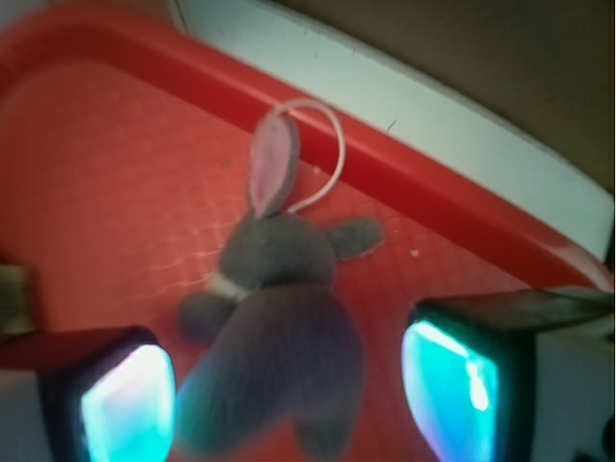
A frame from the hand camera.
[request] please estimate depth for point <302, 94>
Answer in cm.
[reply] Depth: 10.8 cm.
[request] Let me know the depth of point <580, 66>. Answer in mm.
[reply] Estimated at 97 mm.
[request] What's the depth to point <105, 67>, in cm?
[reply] 11.9 cm.
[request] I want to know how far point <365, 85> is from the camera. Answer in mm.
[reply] It's about 129 mm away.
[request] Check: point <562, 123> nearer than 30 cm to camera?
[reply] Yes
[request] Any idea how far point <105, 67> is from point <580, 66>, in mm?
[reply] The distance is about 176 mm.
